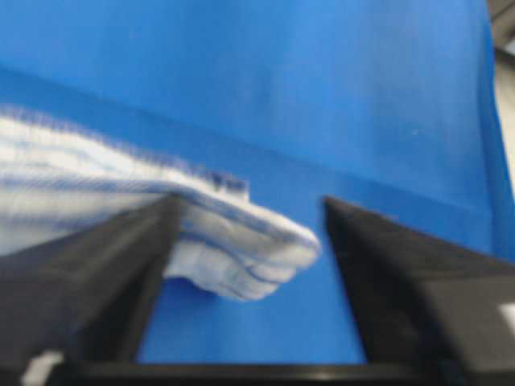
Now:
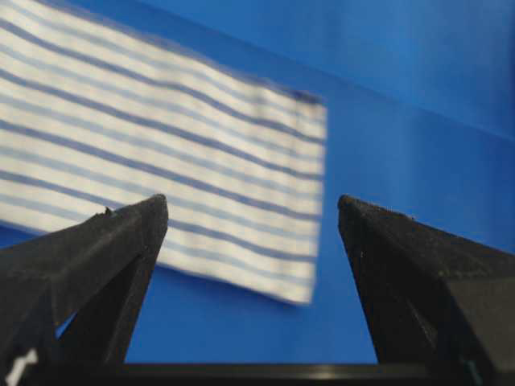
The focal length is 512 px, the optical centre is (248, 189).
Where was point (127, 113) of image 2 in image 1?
out of view
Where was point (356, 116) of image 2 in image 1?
[292, 197]
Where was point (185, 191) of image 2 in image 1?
hidden
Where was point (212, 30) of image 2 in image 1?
[101, 93]
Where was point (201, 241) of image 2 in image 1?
out of view
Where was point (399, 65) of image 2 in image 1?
[343, 130]
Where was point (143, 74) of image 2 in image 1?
out of view
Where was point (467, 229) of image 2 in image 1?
hidden
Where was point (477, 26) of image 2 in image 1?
[432, 79]
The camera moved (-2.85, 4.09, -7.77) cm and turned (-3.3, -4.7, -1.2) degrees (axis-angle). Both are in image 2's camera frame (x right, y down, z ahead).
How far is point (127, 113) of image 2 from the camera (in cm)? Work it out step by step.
Match in image 1: out of view, so can't triangulate
Estimated depth ≈ 29.3 cm
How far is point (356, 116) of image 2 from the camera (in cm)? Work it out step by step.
Match in image 1: (292, 197)
Lens distortion: small
Without the rotation = (292, 197) rotated by (3.3, 4.7, 1.2) degrees = (335, 169)
Parallax in y = 169 - 116 = 53 px
Pixels from centre = 169 - 189 = -20 px
Depth = (focal length × move down - pixels from centre × move ahead) / parallax = (512 × 4.09 - (-20) × (-7.77)) / 53 = (2094.08 - 155.4) / 53 = 1938.68 / 53 = 36.6 cm
